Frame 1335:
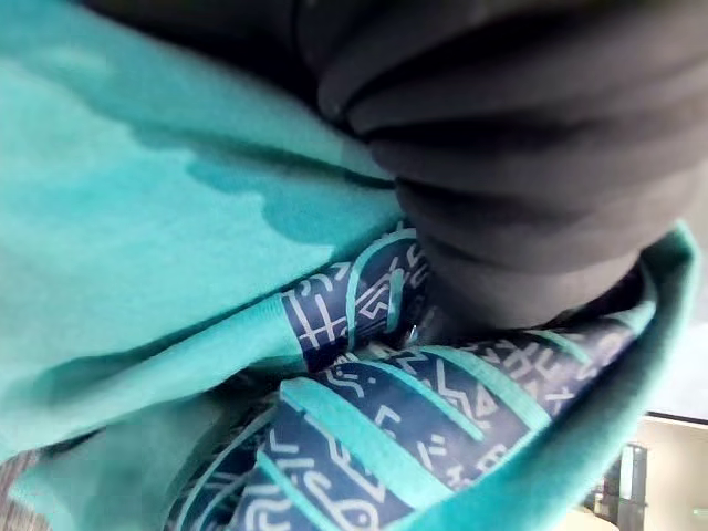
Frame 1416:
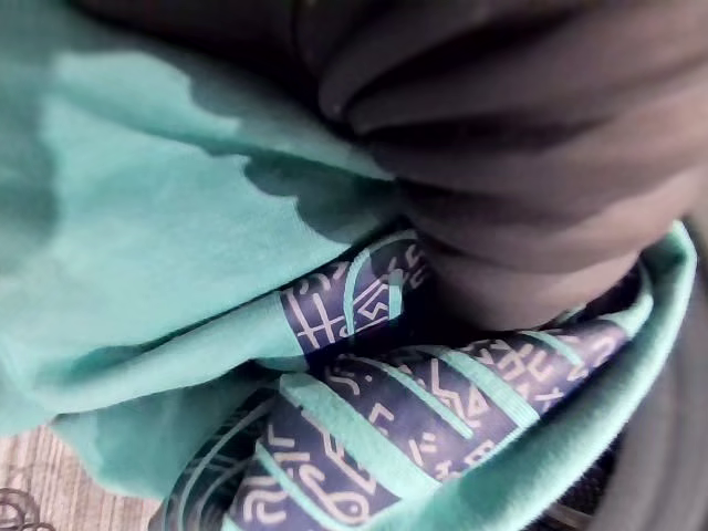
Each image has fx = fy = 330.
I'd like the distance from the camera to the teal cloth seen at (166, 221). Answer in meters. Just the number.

0.073

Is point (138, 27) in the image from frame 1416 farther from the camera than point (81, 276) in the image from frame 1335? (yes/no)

No.

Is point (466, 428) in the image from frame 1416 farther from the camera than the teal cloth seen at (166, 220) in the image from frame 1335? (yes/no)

No.

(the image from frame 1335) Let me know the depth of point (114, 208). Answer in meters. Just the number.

0.086

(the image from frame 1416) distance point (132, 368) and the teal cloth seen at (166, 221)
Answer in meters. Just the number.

0.034

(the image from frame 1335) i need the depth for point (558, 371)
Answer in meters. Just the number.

0.068

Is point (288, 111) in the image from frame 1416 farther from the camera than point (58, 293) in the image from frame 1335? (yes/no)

No.

